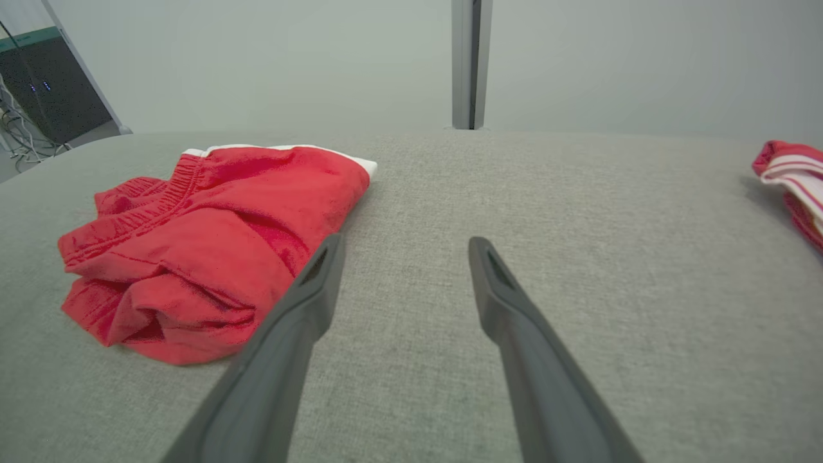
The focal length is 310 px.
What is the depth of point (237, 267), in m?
0.144
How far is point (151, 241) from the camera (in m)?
0.150
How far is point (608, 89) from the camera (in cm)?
53.1
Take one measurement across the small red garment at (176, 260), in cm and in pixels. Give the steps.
Real span ~ 15.0 cm
Opposite edges: (107, 346), (269, 148)
Span in the image = sqrt((269 - 107)**2 + (346 - 148)**2) = 256 px
